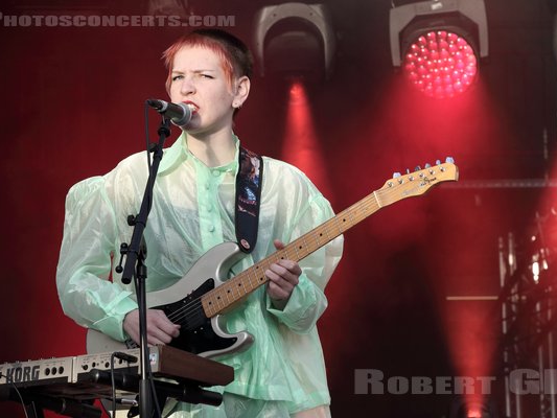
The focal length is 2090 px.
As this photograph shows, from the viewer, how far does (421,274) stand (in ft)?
39.7

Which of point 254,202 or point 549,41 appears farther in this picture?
point 549,41

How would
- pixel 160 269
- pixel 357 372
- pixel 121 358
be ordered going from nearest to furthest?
pixel 121 358
pixel 160 269
pixel 357 372

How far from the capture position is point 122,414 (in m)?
6.87

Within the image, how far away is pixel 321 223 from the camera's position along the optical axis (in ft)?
24.0

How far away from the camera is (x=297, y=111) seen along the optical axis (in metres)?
11.8

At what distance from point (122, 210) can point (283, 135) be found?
4502 millimetres

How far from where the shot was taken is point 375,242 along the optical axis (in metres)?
12.0

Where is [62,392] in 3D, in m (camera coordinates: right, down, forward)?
(-0.61, 0.52, 5.91)

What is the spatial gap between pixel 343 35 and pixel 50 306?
88.1 inches

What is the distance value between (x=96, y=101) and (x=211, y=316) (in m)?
5.07

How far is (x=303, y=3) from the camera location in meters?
11.4

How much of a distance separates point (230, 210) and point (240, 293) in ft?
1.84

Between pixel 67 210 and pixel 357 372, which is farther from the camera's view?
pixel 357 372

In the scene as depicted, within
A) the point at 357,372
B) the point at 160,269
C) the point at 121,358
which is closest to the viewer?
the point at 121,358

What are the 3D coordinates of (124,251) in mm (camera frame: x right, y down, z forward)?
(-424, 117, 5754)

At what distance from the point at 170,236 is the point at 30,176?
459 centimetres

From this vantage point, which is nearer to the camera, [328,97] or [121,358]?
[121,358]

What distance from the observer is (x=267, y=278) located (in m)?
6.68

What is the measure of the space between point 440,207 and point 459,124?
1.86 ft

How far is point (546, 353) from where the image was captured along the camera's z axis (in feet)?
37.9

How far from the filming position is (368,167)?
38.7ft

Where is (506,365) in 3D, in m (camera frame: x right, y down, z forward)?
(1.28, 0.88, 11.76)
